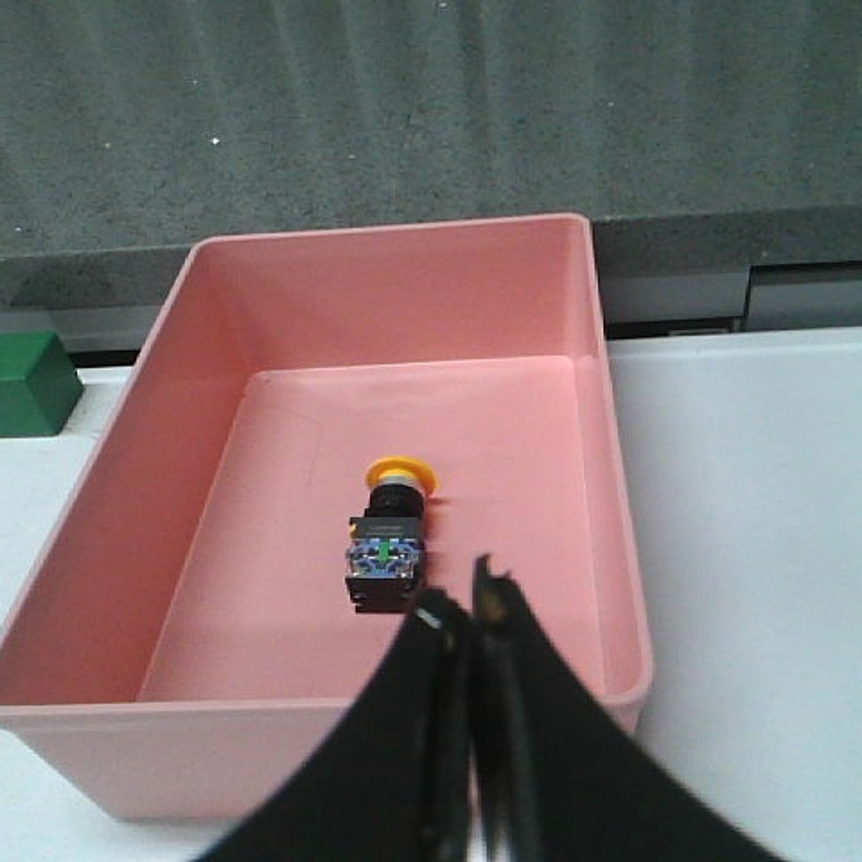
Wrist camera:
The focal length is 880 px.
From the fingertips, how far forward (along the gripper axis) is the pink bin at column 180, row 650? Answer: 26.9 centimeters
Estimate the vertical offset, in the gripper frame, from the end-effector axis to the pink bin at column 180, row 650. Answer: Down 19.3 centimeters
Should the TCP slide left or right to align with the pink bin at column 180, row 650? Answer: Left
